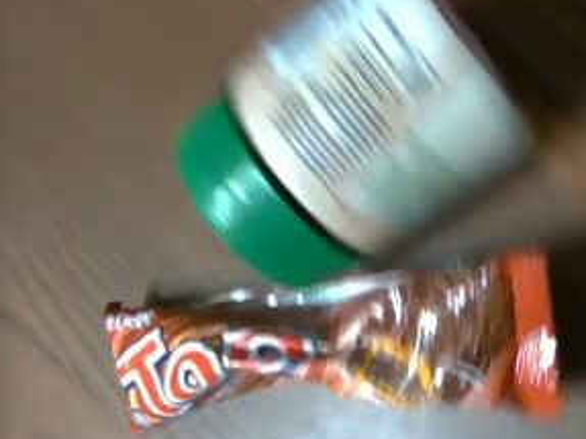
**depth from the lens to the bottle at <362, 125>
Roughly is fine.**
Around 16 centimetres.

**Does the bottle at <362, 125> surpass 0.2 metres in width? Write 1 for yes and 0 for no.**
0

